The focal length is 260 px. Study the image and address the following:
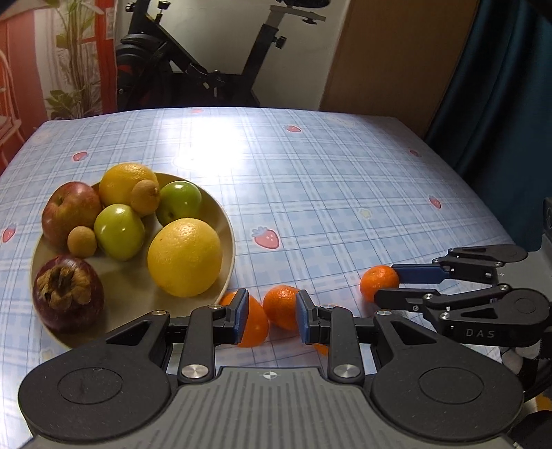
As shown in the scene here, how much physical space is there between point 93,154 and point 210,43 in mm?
1027

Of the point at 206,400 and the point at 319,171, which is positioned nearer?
the point at 206,400

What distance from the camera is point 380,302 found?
190mm

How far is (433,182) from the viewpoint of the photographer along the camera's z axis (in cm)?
38.2

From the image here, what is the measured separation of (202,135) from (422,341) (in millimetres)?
362

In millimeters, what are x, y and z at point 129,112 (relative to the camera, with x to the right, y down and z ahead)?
(-264, -219, 373)

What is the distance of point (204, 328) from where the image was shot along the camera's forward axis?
0.266 ft

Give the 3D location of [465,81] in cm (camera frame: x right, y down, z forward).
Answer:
(47.2, -37.8, 41.9)

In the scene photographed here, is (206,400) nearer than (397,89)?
Yes

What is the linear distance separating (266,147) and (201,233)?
0.22 m

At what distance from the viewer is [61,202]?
0.16m

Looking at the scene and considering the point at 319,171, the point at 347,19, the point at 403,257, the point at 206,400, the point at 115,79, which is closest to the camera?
the point at 206,400

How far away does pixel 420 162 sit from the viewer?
42.5 cm

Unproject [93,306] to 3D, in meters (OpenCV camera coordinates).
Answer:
(-0.120, 0.048, 0.135)

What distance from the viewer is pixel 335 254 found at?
0.790ft

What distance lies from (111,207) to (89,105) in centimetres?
89.1

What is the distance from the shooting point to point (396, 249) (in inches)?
10.20

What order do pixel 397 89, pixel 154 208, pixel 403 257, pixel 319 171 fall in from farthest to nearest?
pixel 397 89 → pixel 319 171 → pixel 403 257 → pixel 154 208

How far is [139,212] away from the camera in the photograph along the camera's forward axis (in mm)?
182

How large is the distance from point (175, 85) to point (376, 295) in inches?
45.03

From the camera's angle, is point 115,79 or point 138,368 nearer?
point 138,368

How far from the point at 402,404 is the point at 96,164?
14.59 inches

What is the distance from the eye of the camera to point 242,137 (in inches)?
14.07
